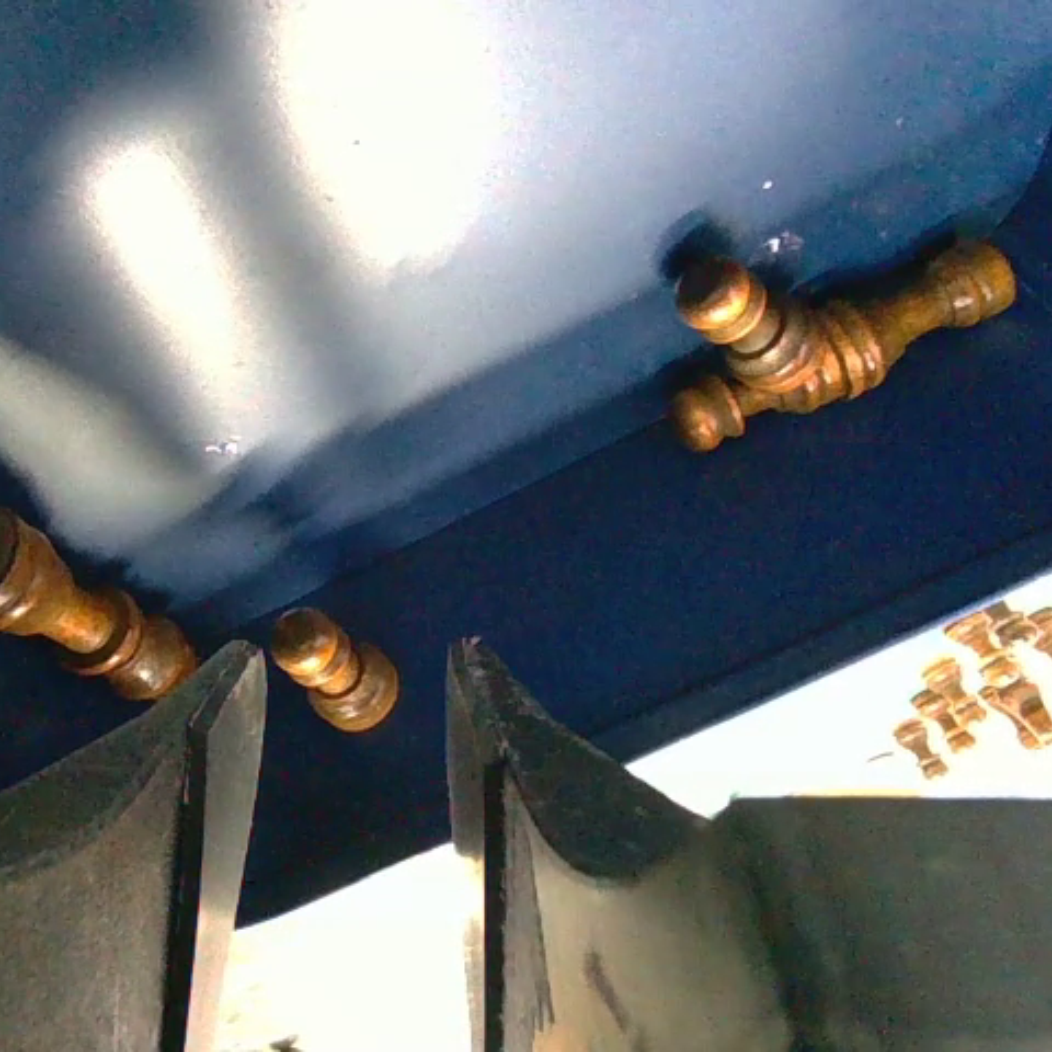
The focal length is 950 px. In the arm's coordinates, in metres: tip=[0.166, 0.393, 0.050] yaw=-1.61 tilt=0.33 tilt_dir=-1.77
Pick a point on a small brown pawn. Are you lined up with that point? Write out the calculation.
Small brown pawn: pixel (338, 667)
Where the gripper would land: (336, 621)
Error right in the picture ≈ -0.001 m
Error up in the picture ≈ -0.007 m
Picture right, in the arm's axes = (cos(yaw), sin(yaw)) = (cos(-1.61), sin(-1.61)) = (-0.039, -0.999)
Picture up, in the arm's axes = (-sin(yaw), cos(yaw)) = (0.999, -0.039)
Move = error right × picture right + error up × picture up = -0.001 × (-0.039, -0.999) + (-0.007) × (0.999, -0.039) = (-0.007, 0.001) m
Goal = tip + move = (0.166, 0.393) + (-0.007, 0.001) = (0.159, 0.394) m
Length of the move = √((-0.007)² + 0.001²) = 0.007 m
Lined up (within 0.02 m)? 0.007 < 0.02, so yes
